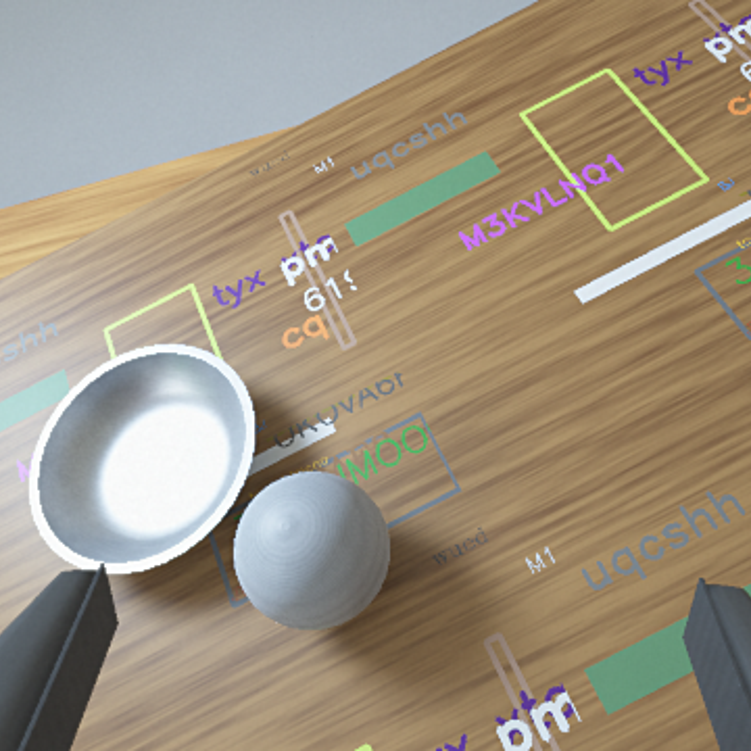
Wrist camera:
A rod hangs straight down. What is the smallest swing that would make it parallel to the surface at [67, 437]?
35 degrees
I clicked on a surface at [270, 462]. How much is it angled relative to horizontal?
0 degrees
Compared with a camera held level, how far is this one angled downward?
58 degrees
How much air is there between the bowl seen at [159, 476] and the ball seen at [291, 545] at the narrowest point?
1.1 cm
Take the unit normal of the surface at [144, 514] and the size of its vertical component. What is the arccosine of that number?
0 degrees
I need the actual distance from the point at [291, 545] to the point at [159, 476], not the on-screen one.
8.2 cm
